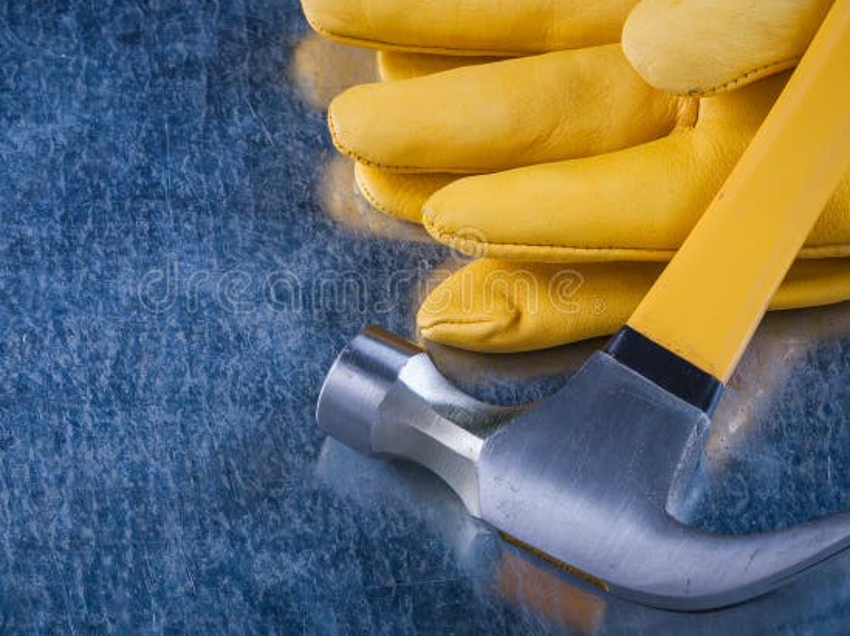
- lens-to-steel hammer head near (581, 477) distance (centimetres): 41.0
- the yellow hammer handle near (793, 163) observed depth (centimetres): 41.2
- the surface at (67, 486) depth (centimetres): 45.1
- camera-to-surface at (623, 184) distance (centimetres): 43.7
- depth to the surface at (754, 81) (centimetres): 42.9
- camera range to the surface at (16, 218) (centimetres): 48.2
